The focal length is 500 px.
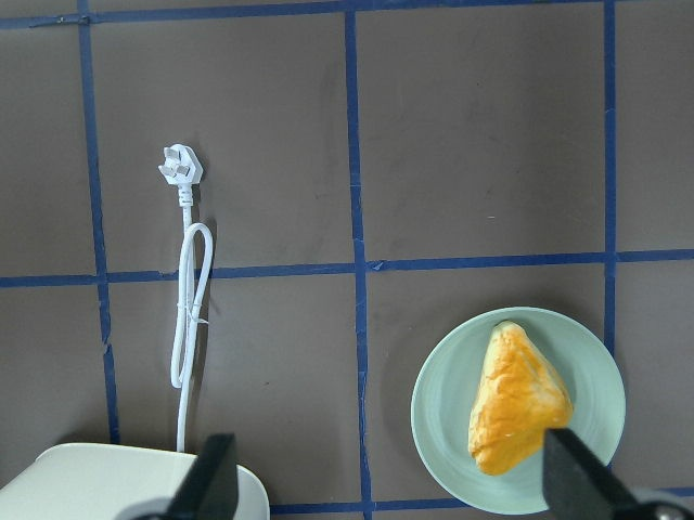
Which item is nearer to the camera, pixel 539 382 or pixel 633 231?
pixel 539 382

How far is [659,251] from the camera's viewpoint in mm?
472

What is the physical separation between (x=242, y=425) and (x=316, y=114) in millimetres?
305

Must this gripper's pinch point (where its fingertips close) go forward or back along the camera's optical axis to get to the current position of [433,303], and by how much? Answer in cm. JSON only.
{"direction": "forward", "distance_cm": 31.8}

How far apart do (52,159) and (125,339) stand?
18.2 cm

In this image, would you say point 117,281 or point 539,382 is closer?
point 539,382

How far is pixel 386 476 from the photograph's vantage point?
0.495 metres

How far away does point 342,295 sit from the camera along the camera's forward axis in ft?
1.569

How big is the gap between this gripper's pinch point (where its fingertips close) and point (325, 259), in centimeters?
32.2

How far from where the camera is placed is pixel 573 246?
0.472 metres

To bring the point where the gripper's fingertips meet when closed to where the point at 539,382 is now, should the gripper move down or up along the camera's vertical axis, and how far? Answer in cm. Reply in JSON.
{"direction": "down", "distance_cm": 5.0}

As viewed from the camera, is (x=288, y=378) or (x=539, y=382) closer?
(x=539, y=382)

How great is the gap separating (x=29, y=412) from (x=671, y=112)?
2.209ft

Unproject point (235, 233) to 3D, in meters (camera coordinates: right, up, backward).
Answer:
(-0.106, 0.025, -0.473)

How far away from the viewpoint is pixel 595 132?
46.1cm

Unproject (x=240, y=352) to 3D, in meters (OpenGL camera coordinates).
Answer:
(-0.105, -0.089, -0.484)

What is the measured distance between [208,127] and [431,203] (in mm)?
217

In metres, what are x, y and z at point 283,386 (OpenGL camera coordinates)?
(-0.063, -0.122, -0.487)

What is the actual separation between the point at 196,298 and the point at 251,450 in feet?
0.521

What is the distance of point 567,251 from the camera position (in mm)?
472

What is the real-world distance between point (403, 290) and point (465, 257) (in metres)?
0.066

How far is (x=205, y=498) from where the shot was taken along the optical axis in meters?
0.114

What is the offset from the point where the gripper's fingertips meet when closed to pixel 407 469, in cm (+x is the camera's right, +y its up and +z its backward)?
(4.5, -14.8, -33.5)

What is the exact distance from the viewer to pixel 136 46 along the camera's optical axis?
45.7 cm

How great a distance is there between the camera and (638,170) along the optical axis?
1.523 feet
